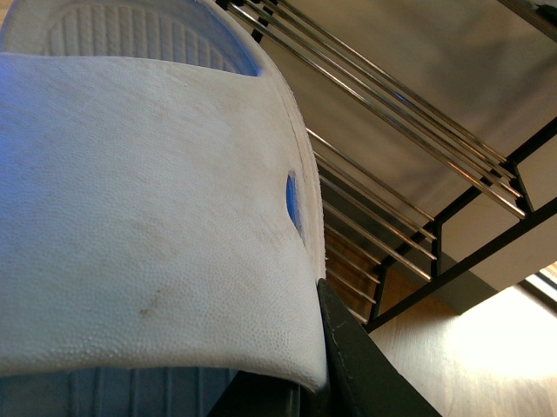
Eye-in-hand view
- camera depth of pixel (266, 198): 7.4cm.
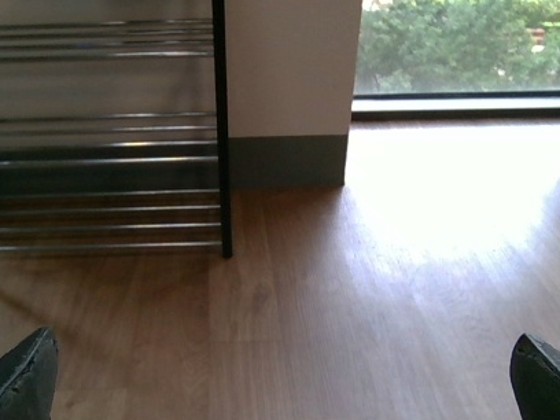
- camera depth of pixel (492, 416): 69.9cm.
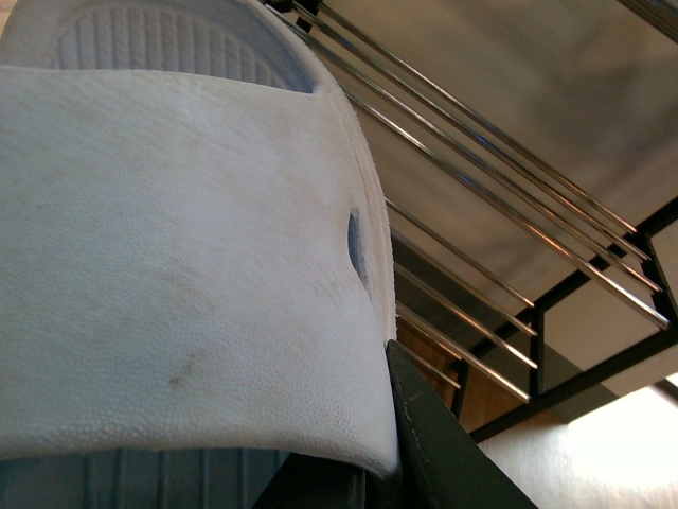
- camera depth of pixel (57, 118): 6.2cm.
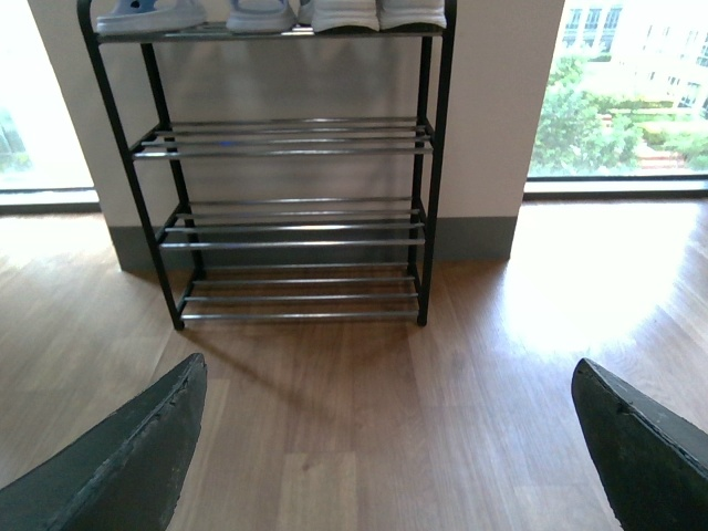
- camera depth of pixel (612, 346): 82.8cm.
